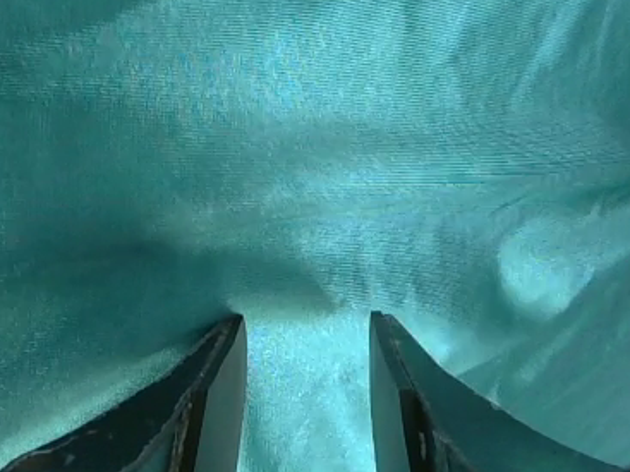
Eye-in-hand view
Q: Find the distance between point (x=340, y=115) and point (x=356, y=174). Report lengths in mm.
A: 18 millimetres
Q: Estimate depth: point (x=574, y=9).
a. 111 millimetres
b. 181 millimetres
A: b.
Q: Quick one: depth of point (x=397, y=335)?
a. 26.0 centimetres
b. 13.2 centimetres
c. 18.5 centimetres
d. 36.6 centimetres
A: b.
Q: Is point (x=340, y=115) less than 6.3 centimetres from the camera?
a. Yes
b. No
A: b.
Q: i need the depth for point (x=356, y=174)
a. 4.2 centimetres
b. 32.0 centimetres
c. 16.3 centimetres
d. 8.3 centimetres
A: c.
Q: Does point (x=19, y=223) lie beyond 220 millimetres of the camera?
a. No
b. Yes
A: a.
